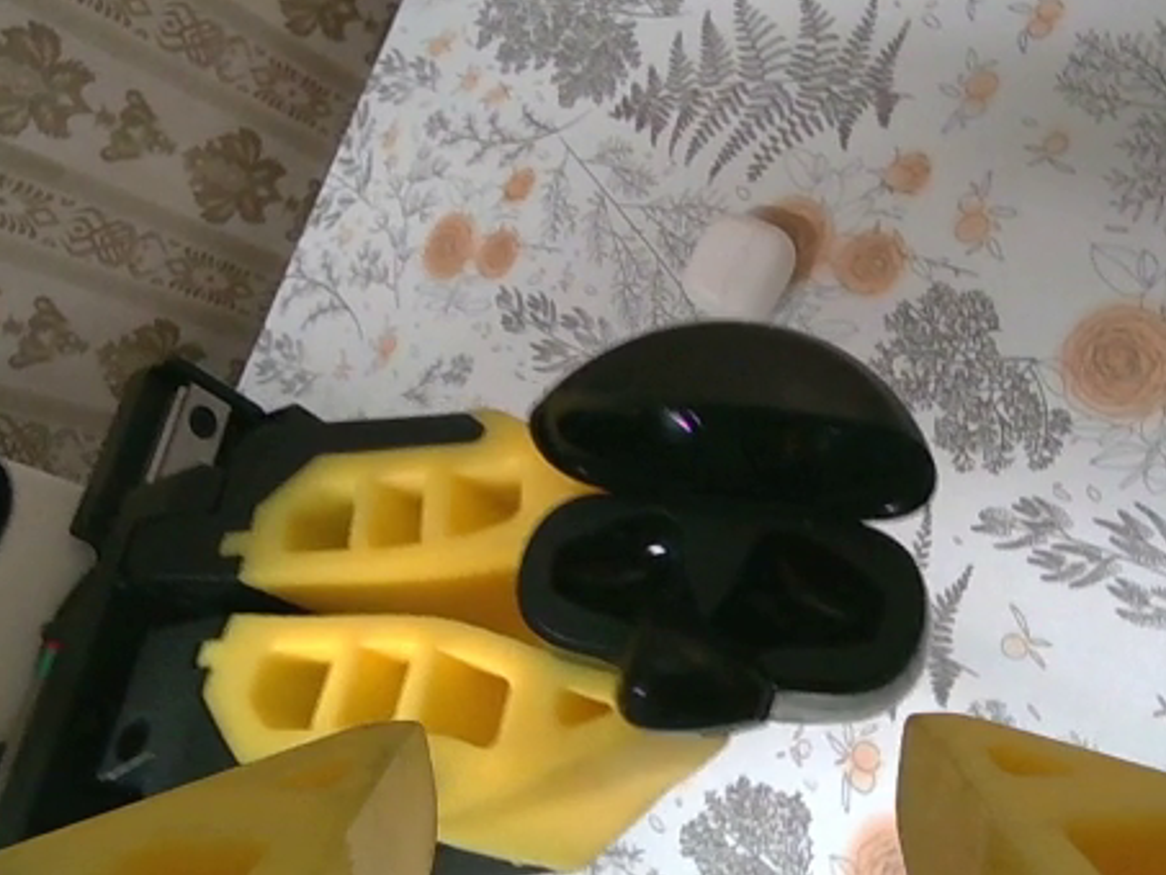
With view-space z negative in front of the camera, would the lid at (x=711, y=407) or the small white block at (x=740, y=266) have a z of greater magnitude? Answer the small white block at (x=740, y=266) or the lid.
The small white block
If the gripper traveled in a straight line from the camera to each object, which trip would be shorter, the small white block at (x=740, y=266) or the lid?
The lid
